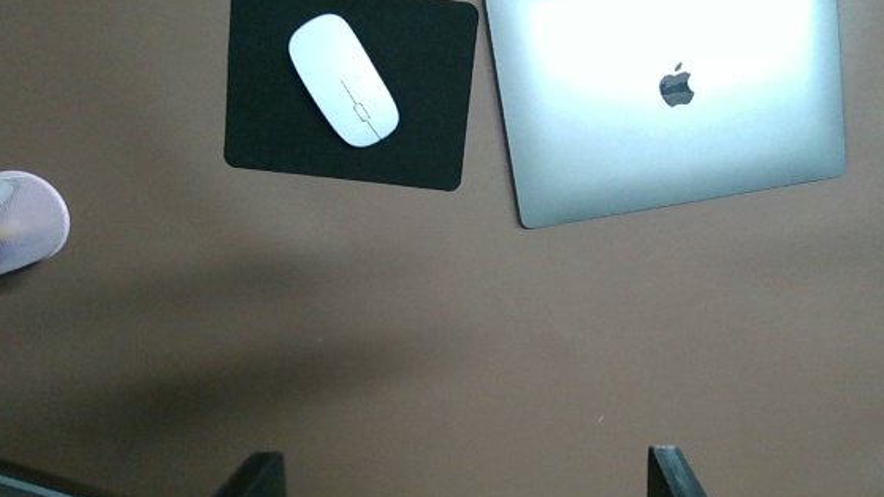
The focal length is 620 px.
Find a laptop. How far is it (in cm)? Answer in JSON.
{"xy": [670, 81], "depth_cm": 53.4}
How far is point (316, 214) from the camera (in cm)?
54.4
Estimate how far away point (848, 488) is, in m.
0.624
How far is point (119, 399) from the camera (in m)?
0.564
